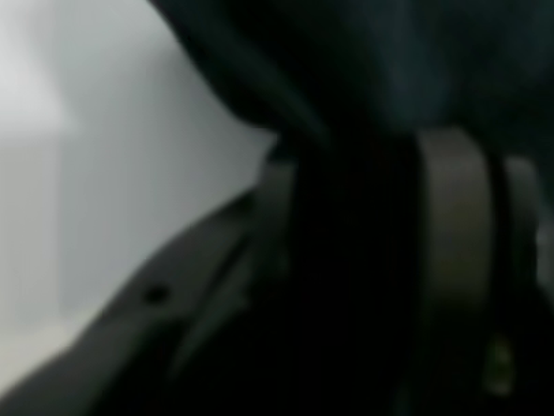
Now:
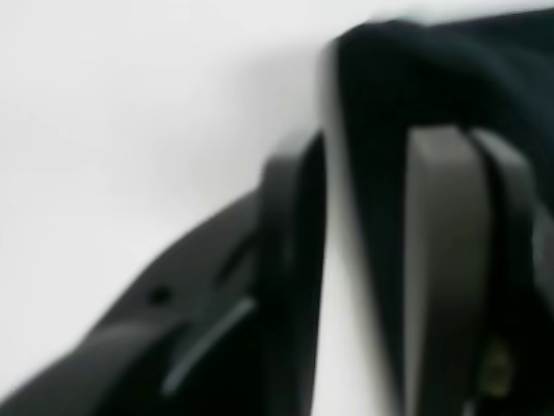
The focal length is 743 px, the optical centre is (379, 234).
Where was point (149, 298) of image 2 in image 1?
on the gripper
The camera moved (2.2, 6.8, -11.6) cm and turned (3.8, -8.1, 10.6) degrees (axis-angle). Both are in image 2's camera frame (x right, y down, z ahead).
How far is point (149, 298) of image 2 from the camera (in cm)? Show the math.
In image 1: it moves with the camera, so can't triangulate
Depth by eye ≈ 9.1 cm
